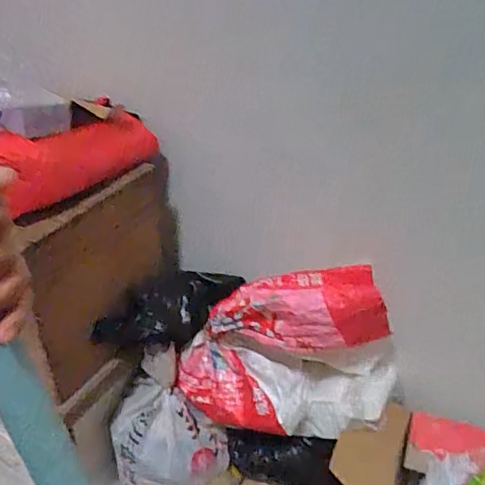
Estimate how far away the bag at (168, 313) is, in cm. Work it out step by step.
Endpoints: (91, 338), (245, 281)
Actual size ≈ 33.3 cm
Size in the image = √((245 − 91)² + (338 − 281)²) = 164 px
Focal length ≈ 500 px
Depth = focal length × actual size / size in the image = 500 × 33.3 / 164 = 101.5 cm
